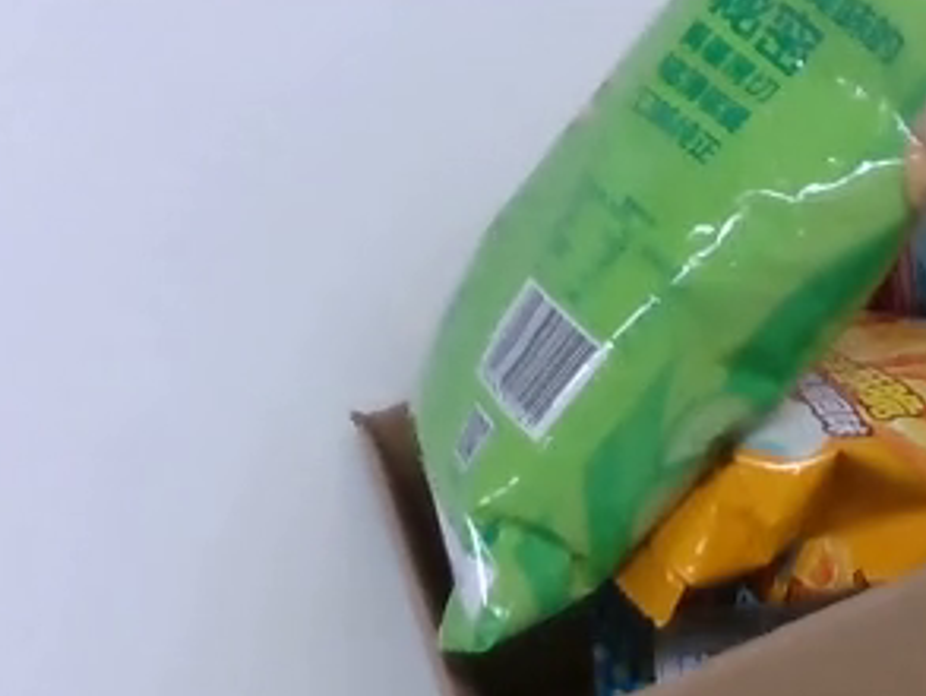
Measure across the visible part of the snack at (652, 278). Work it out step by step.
Real size ≈ 9.3 cm
Opposite edges: (528, 177), (788, 388)
Apparent size = √((788 − 528)² + (388 − 177)²) = 335 px
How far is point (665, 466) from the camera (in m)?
0.48
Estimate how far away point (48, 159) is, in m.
0.58
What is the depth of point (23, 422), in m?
0.61
